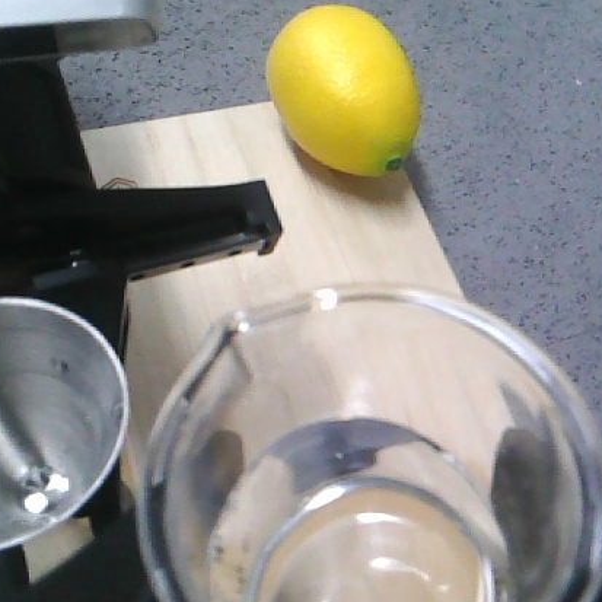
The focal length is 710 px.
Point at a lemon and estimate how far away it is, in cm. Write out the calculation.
Position in the image: (338, 72)
Edge pixels: (310, 9), (381, 172)
Size in pixels = √((381 - 310)² + (172 - 9)²) = 178 px
Physical size ≈ 7.9 cm
Distance from the camera = focal length × physical size / size in pixels = 710 × 7.9 / 178 = 31.5 cm
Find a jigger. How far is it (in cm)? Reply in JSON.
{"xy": [15, 382], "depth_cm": 15.2}
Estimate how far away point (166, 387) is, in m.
0.290
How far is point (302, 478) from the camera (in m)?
0.103
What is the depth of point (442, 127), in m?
0.410
